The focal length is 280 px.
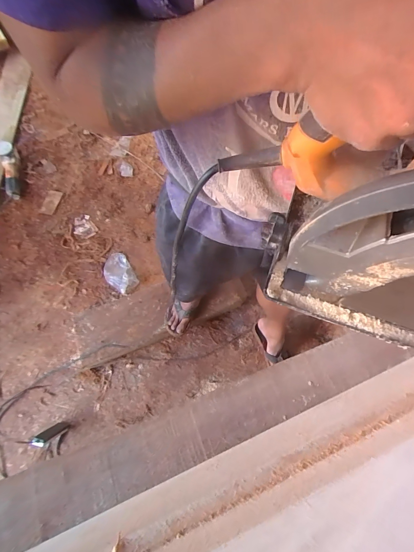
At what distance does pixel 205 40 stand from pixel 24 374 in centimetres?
138.9

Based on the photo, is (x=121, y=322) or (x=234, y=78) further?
(x=121, y=322)

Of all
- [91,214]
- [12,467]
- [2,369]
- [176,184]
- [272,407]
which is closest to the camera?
[272,407]

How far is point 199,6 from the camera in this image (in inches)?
7.05

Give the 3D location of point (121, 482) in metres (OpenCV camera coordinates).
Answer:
(-0.097, 0.235, 0.323)

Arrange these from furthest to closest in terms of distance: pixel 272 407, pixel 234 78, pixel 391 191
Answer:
pixel 272 407 > pixel 234 78 > pixel 391 191

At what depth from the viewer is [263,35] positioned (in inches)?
6.27

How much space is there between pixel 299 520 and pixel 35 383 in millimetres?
1308

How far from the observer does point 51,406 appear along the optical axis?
1126 millimetres

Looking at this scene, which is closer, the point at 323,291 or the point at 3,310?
the point at 323,291

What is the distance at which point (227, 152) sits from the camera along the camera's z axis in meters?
0.307

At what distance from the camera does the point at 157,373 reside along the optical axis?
1.160 meters

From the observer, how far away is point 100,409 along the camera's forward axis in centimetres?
110.7

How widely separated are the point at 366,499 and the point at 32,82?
2.665m

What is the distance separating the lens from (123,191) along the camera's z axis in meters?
1.508

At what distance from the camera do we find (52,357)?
1.221m

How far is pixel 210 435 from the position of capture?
34.2 centimetres

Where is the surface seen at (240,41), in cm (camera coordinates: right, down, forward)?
(2.0, -13.8, 16.7)

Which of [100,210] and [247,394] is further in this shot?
[100,210]

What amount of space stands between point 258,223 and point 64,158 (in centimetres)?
159.6

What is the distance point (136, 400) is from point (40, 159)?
1.431 meters

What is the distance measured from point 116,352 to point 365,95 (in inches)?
44.83

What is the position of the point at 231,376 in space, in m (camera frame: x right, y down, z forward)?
(0.099, 0.411, 1.155)
